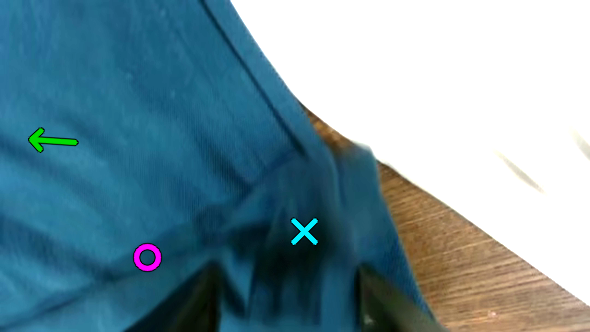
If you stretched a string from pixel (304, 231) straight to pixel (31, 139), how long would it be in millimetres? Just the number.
174
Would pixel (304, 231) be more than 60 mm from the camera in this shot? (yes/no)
Yes
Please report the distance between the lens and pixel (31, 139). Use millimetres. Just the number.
177
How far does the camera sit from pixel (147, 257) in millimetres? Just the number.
160
